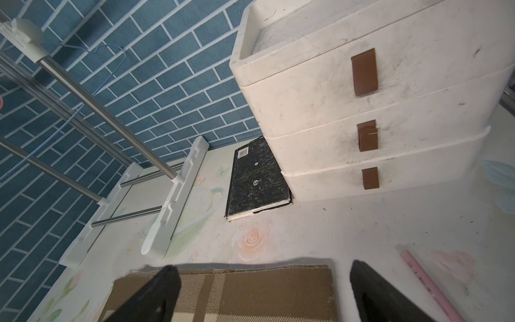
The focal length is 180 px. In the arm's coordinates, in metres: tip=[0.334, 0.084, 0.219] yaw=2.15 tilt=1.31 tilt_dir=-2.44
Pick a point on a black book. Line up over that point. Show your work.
Black book: at (258, 189)
Going straight down, the gripper lands: below the image
Gap right in the image ≈ -0.094 m
Gap up in the image ≈ 0.227 m
Image right, in the arm's axes = (cos(yaw), sin(yaw)) = (cos(2.15), sin(2.15)) = (-0.547, 0.837)
Image up, in the arm's axes = (-sin(yaw), cos(yaw)) = (-0.837, -0.547)
Move = gap right × image right + gap up × image up = -0.094 × (-0.547, 0.837) + 0.227 × (-0.837, -0.547) = (-0.139, -0.203) m
New position = tip + move = (0.334, 0.084) + (-0.139, -0.203) = (0.195, -0.119) m
Distance to move = √((-0.139)² + (-0.203)²) = 0.246 m
Already lined up (within 0.02 m)? 0.246 ≥ 0.02, so no
